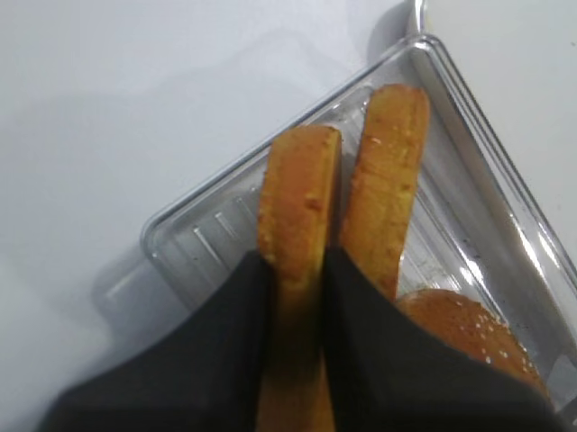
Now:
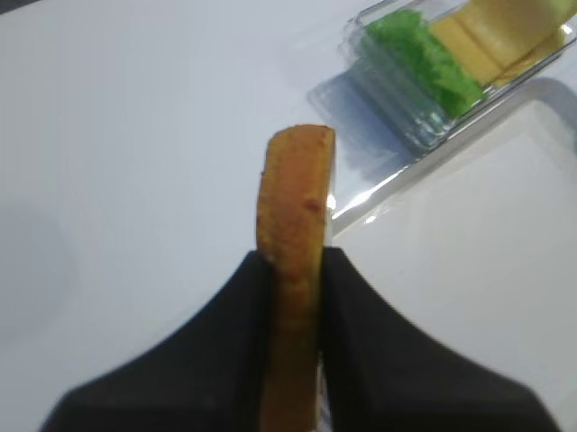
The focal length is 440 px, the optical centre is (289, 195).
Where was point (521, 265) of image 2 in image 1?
out of view
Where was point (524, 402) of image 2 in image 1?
on the gripper
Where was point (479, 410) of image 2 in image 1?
on the gripper
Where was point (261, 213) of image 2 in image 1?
moved
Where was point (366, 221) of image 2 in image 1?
out of view
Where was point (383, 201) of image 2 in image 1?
out of view
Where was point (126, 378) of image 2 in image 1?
on the gripper
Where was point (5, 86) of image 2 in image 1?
out of view
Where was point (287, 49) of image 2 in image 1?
out of view
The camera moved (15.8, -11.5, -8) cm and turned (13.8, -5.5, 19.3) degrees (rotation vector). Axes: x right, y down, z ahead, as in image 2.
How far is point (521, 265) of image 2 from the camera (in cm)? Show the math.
Match in image 1: out of view, so can't triangulate
Estimated depth ≈ 33.3 cm
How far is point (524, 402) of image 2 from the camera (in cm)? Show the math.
Match in image 1: it moves with the camera, so can't triangulate
Estimated depth ≈ 5.3 cm
